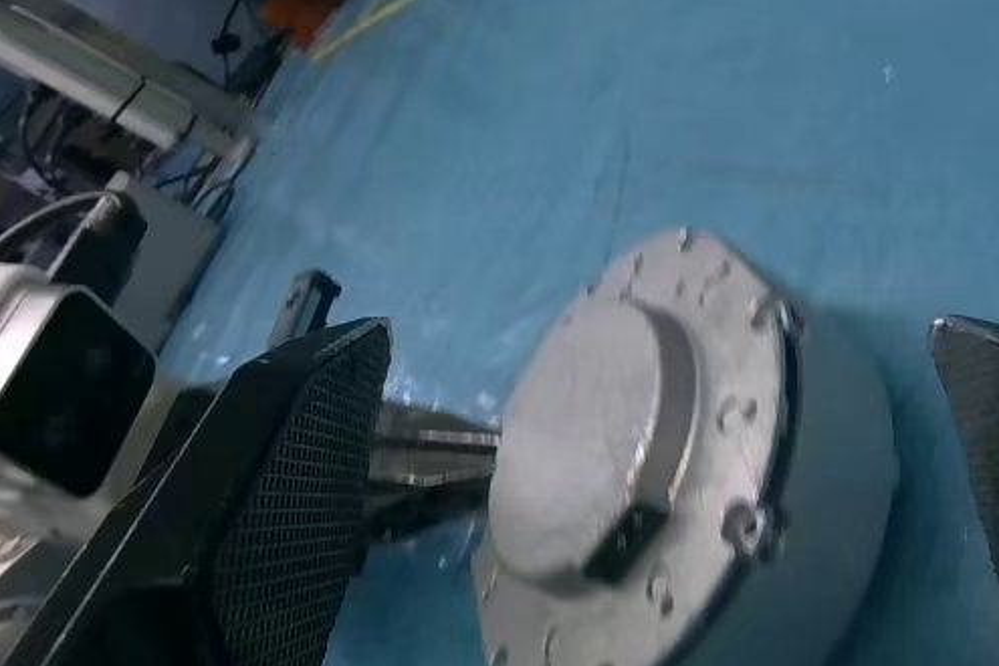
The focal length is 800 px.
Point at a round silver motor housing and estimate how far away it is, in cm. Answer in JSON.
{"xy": [693, 485], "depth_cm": 12.7}
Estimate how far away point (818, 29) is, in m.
0.234
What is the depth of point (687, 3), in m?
0.295
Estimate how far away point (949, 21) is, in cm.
20.0
